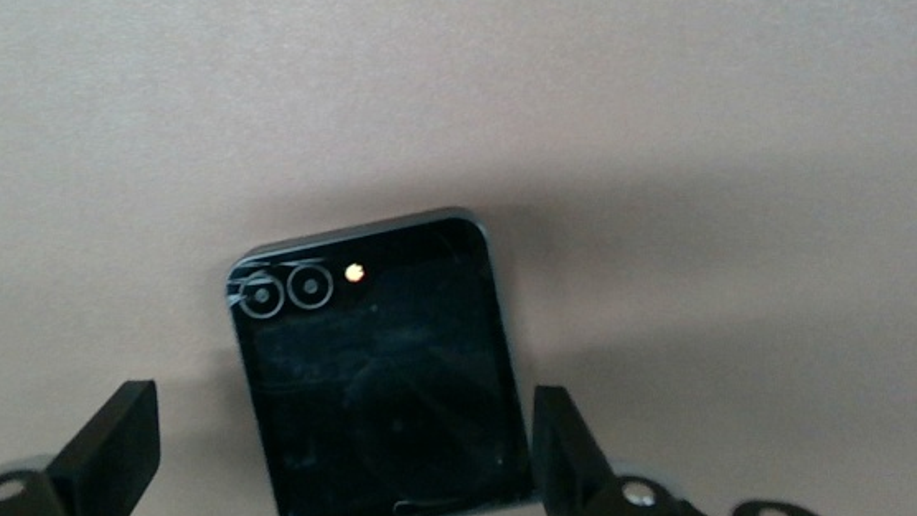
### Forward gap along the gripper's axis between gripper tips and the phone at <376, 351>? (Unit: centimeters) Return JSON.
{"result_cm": 0.7}

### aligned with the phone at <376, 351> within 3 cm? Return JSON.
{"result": true}

